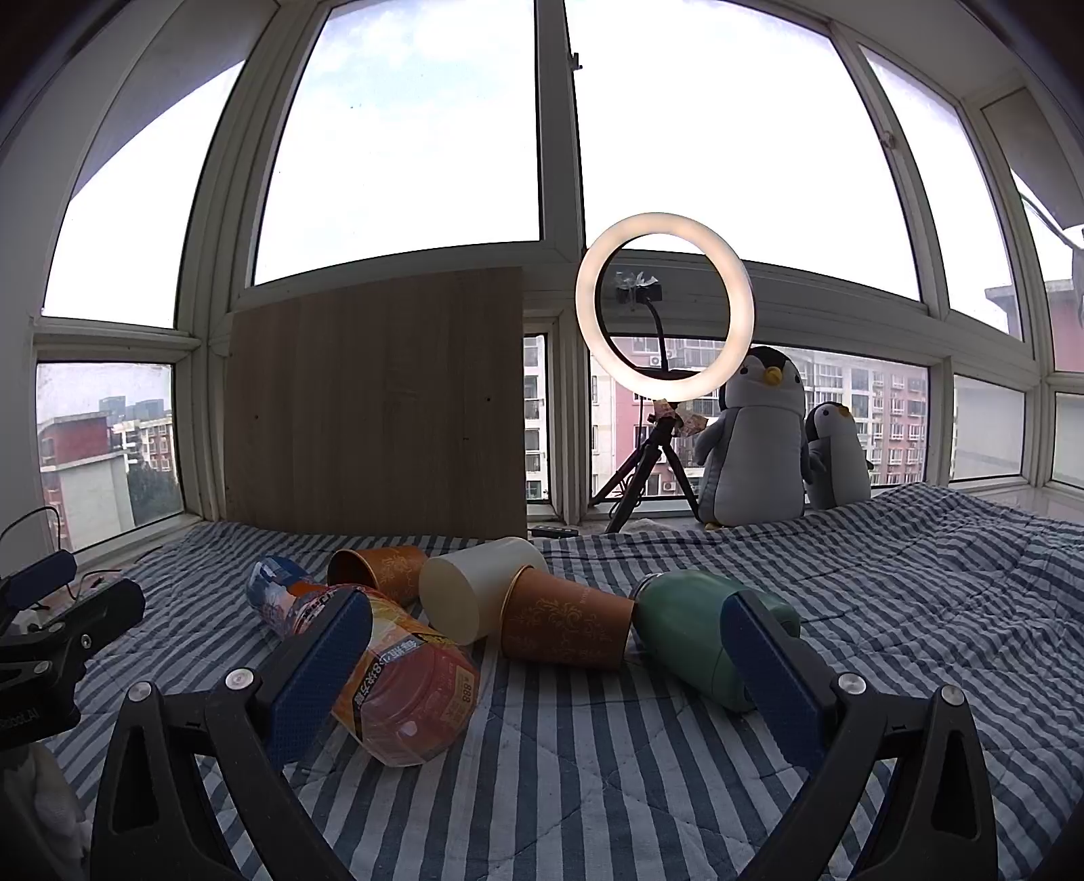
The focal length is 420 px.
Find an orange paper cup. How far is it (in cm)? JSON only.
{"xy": [555, 619], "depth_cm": 26.5}
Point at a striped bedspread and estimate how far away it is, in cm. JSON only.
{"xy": [574, 775], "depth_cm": 17.7}
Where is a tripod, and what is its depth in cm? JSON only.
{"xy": [641, 460], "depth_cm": 57.7}
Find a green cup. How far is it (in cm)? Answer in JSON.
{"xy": [675, 616], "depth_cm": 25.4}
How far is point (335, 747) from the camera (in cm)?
18.4
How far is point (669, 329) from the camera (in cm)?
59.6
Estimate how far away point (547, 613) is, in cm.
26.7
